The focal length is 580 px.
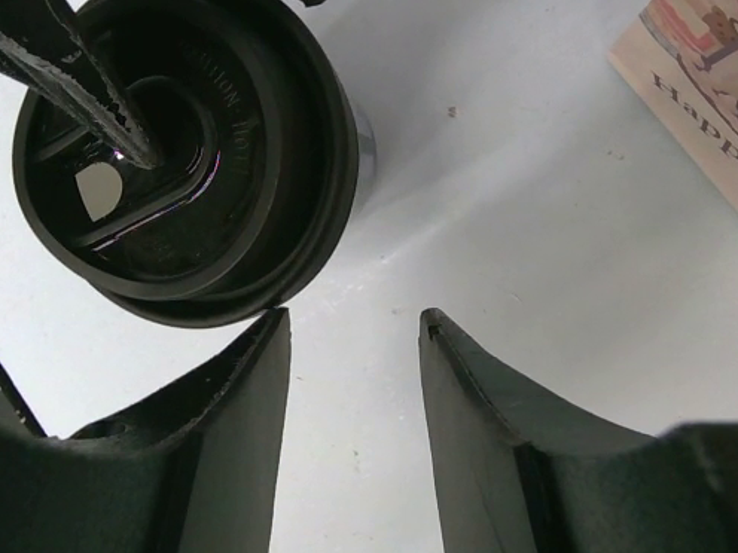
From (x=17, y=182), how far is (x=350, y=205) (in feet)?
0.263

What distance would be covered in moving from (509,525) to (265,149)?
91 millimetres

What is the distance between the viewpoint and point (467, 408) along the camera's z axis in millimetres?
87

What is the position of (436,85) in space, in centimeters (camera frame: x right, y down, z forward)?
(2.5, -7.1, 21.4)

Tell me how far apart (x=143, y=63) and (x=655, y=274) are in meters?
0.178

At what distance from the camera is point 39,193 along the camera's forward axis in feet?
0.444

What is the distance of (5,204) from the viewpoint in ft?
0.883

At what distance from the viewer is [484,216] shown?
218 millimetres

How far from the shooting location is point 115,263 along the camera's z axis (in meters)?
0.137

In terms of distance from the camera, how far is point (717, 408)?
0.689 feet

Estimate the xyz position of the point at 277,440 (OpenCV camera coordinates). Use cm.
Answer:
(-2.0, 3.6, 12.7)

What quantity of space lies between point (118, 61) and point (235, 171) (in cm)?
3.8

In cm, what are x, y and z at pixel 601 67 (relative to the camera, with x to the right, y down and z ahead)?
(8.1, -7.3, 20.1)

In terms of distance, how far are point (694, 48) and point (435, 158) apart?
0.096 meters

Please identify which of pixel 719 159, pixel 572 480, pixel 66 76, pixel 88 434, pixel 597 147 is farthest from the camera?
pixel 597 147

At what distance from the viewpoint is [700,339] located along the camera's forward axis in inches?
8.17

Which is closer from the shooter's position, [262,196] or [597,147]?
[262,196]

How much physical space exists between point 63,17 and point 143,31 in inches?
1.56

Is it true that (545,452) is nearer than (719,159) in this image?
Yes

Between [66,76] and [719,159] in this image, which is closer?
[66,76]

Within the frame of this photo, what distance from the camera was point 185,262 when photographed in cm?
13.4

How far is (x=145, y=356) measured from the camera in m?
0.263

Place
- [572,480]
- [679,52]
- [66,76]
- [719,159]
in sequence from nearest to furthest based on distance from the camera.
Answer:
[572,480] < [66,76] < [679,52] < [719,159]
